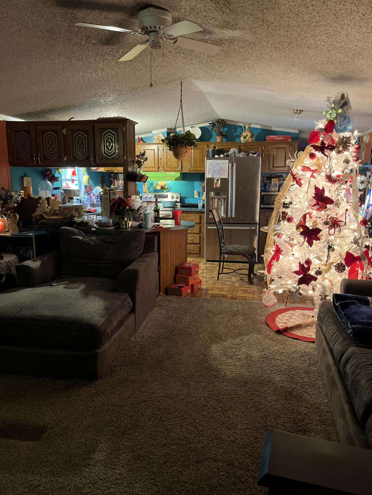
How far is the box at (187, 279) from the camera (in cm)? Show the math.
Endpoints: (175, 277), (199, 279)
Physical span: about 30.9 cm
Apparent span = sqrt((199 - 175)^2 + (279 - 277)^2) = 24 px
Focal length: about 370 px
Depth = focal length * physical span / apparent span = 370 * 30.9 / 24 = 476.4 cm
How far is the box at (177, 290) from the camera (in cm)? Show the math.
Endpoints: (167, 289), (191, 291)
Physical span: about 29.6 cm
Apparent span = sqrt((191 - 167)^2 + (291 - 289)^2) = 24 px
Depth = focal length * physical span / apparent span = 370 * 29.6 / 24 = 456.3 cm
